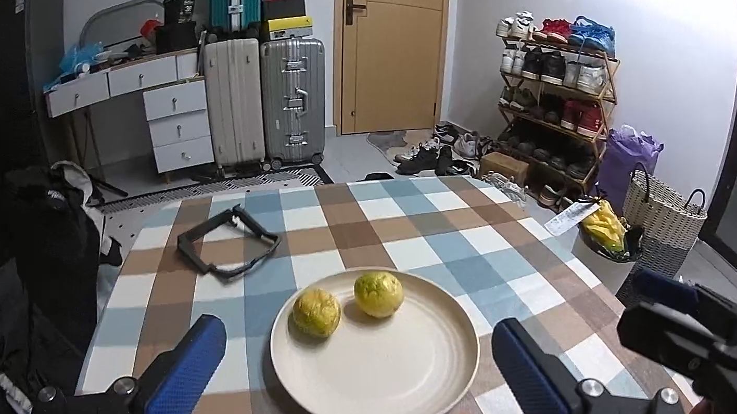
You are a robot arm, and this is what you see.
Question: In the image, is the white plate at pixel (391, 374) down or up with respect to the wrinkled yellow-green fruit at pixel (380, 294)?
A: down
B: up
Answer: A: down

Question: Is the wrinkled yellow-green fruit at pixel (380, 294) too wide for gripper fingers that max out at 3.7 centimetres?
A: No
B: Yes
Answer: B: Yes

